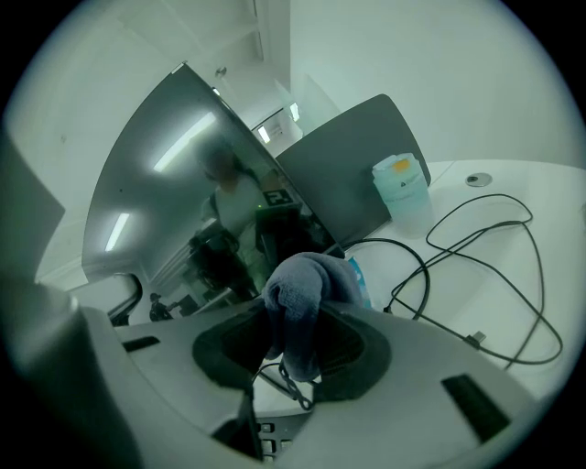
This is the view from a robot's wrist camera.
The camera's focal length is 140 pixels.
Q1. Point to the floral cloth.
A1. Not in view

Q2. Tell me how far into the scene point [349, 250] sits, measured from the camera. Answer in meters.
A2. 0.286

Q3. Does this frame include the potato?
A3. No

